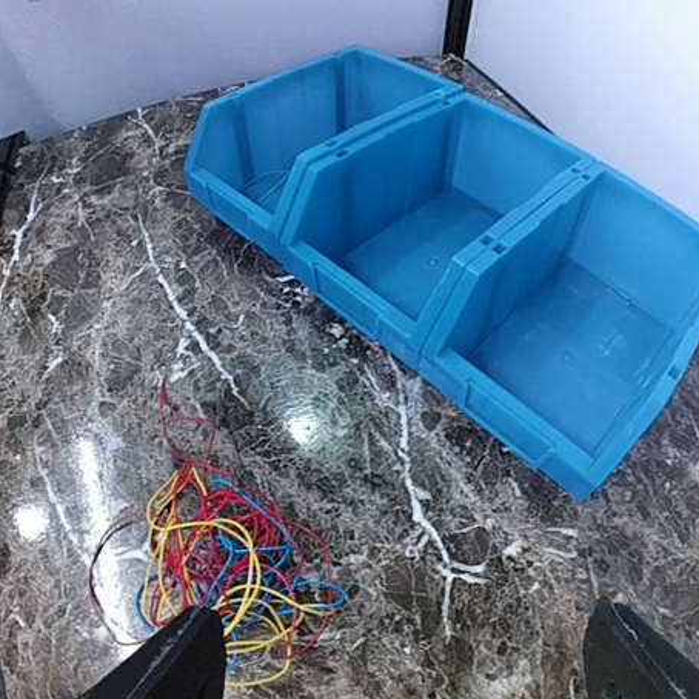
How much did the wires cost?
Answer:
Can't tell from the photo.
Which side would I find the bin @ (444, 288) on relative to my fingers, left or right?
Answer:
Right.
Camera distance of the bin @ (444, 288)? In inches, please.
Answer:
Approximately 13.5 inches.
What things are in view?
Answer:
Three joined blue bins, a tangle of colored wires, a marble-patterned surface, pale panels and black gripper fingers.
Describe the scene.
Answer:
Three blue plastic bins stand joined in a row on a dark, marble-patterned surface with white veins. A tangled pile of red, yellow and blue wires lies in front of them, and black gripper fingers show at the bottom edge. Pale panels stand behind the surface.
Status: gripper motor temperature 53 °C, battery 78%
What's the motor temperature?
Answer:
The gripper motor temperature is 53 °C.
